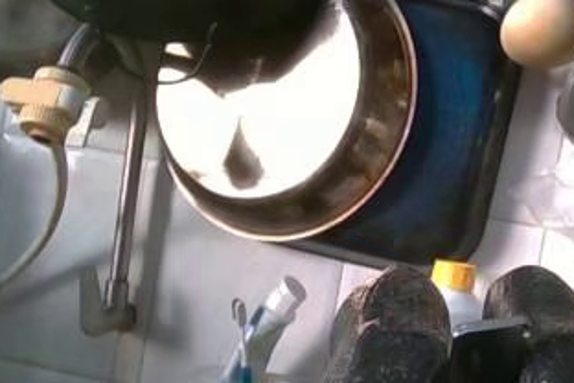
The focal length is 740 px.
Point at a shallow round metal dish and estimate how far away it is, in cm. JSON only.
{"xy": [280, 146], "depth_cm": 66.2}
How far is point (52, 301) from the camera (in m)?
0.766
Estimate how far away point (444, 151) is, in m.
0.678
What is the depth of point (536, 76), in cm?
71.7
